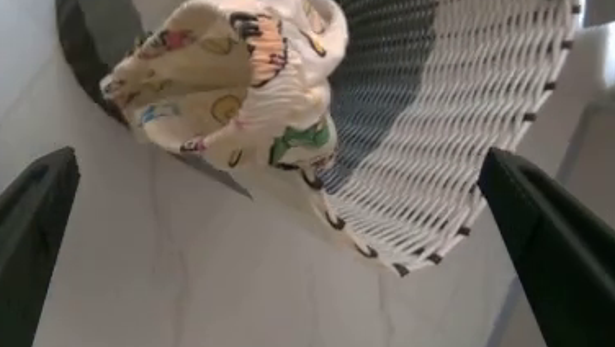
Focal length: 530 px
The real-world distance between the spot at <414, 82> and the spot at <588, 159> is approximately 0.761 metres.
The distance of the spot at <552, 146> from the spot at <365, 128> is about 0.698 metres.
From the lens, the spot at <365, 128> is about 0.588 metres away.
